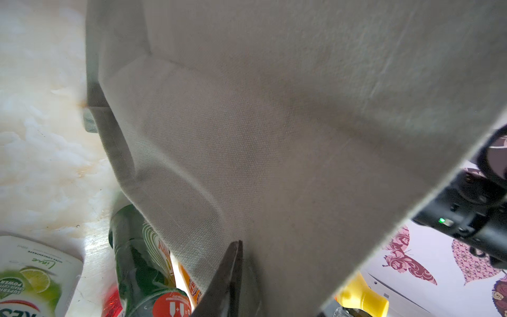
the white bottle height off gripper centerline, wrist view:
Down: 10 centimeters.
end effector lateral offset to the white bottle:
Left: 20 centimeters.
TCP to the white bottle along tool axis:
4 centimeters.
